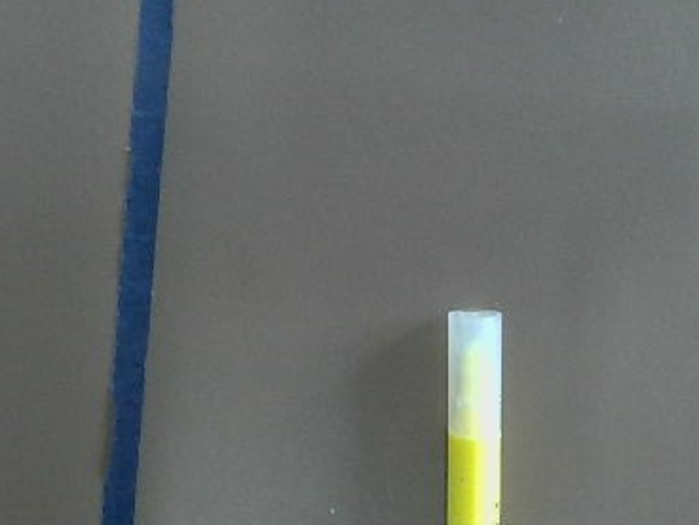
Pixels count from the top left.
> From where this photo was taken, how far away is the spot at 283,54? [mm]
254 mm.
> What's the camera's distance to the spot at 124,196? [mm]
256 mm, roughly.
> Give an estimate of the distance between the spot at 59,219 and the spot at 4,227. [mm]
Around 16 mm, point to point.
